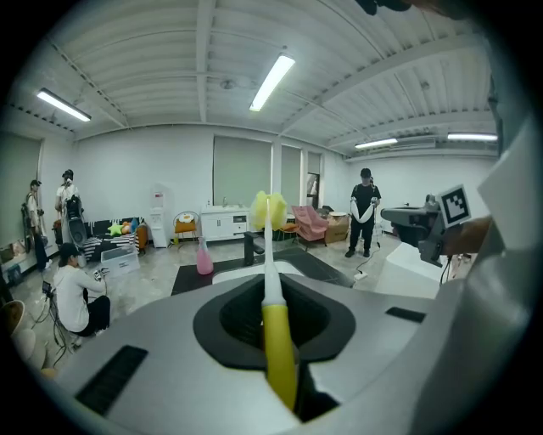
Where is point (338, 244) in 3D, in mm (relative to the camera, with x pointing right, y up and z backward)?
(1627, -737, -2788)

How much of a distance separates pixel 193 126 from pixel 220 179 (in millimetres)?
1424

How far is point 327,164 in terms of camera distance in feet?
13.332

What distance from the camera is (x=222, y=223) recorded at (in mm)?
2501

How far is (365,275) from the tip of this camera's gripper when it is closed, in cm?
222.6

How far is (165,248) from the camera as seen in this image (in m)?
2.172

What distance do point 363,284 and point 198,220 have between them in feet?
10.900

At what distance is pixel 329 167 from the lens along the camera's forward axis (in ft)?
13.548

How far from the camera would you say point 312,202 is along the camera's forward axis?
4372mm

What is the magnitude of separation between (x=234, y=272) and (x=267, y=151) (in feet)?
10.992

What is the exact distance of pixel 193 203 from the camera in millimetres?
2620

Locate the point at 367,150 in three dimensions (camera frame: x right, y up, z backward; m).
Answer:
(3.554, 2.289, -3.737)

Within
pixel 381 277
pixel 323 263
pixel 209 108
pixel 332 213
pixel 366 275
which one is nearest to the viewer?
pixel 323 263

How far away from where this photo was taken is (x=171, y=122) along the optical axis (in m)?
1.922

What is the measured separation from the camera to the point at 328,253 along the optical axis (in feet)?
7.738

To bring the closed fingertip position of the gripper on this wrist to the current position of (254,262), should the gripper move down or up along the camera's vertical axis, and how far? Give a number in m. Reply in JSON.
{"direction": "down", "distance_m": 0.234}

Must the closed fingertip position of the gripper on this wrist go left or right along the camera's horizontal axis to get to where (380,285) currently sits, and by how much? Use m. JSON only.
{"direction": "right", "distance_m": 1.176}

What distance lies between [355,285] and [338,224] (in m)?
1.667

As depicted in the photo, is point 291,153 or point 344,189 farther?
point 344,189

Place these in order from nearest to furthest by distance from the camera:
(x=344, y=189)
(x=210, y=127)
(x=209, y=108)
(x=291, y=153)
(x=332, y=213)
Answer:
(x=209, y=108)
(x=210, y=127)
(x=332, y=213)
(x=291, y=153)
(x=344, y=189)

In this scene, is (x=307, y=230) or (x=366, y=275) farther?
(x=307, y=230)

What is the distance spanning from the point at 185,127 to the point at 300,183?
3.443 meters

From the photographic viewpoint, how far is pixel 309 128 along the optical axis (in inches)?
117.76

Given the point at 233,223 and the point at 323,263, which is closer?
the point at 323,263

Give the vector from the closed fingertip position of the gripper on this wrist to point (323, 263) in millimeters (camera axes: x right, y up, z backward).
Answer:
(302, -242, -577)

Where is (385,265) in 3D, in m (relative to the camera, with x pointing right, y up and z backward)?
(1.182, -0.537, -0.997)

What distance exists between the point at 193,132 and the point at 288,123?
219.9 cm
